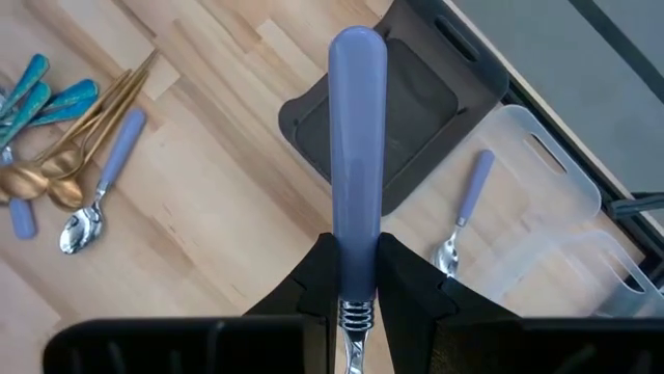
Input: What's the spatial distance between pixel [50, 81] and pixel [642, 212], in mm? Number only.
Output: 680
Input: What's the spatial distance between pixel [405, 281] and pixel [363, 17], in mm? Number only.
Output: 385
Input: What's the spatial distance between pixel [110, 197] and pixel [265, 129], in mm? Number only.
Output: 184
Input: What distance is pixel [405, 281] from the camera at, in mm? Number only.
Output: 75
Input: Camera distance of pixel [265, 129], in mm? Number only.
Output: 378
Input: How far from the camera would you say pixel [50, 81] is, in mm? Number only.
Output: 364
